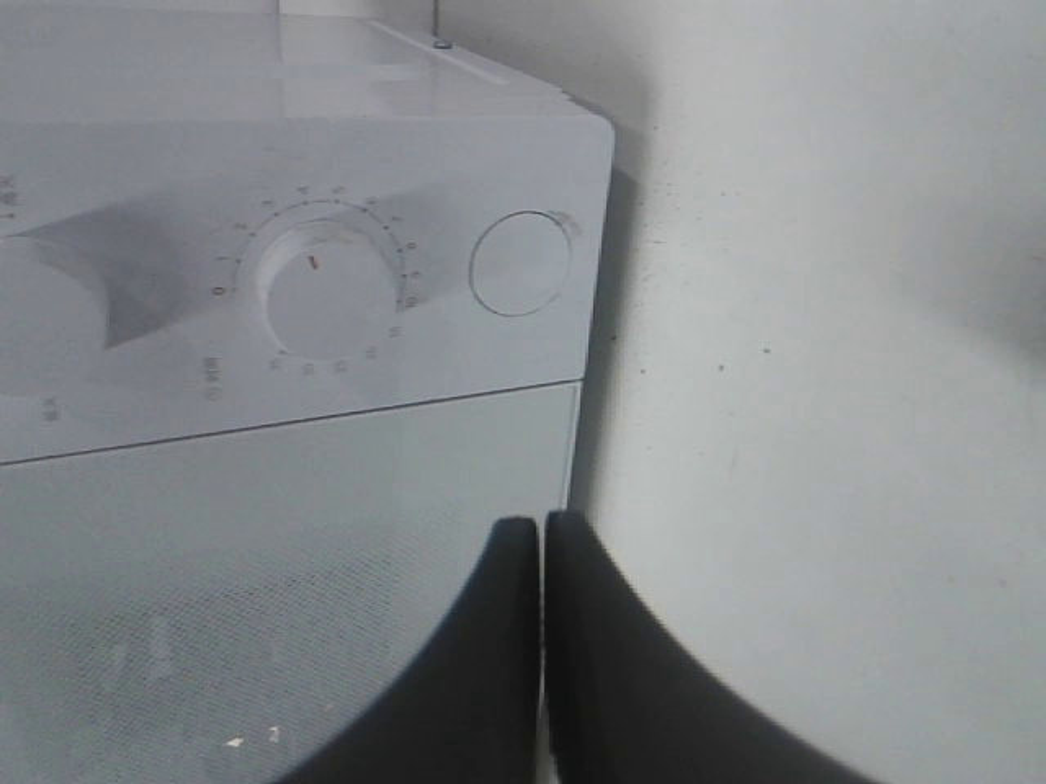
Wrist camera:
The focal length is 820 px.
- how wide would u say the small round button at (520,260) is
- 0.031 metres or so.
